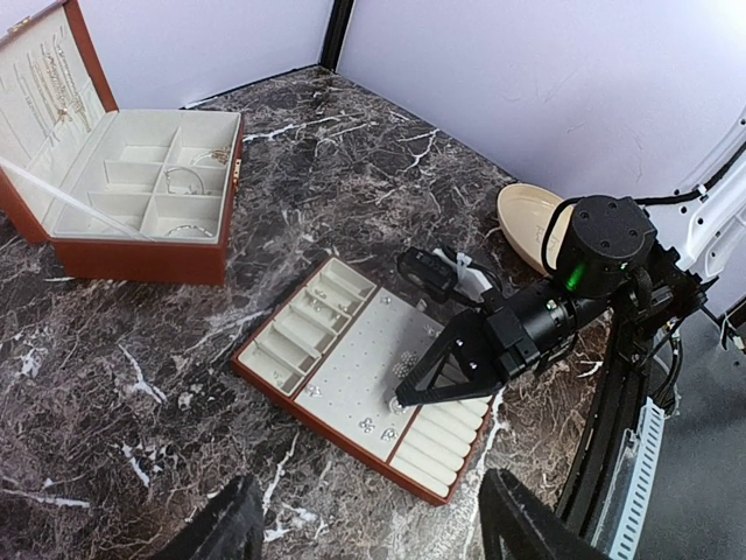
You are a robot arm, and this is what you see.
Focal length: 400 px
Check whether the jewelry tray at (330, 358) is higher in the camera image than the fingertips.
Yes.
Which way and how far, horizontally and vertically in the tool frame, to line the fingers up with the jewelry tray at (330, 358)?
To center the jewelry tray at (330, 358) on the tool axis, the gripper moves 3.2 cm to the left and 11.0 cm down.
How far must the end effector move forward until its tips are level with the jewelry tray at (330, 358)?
About 21.9 cm.
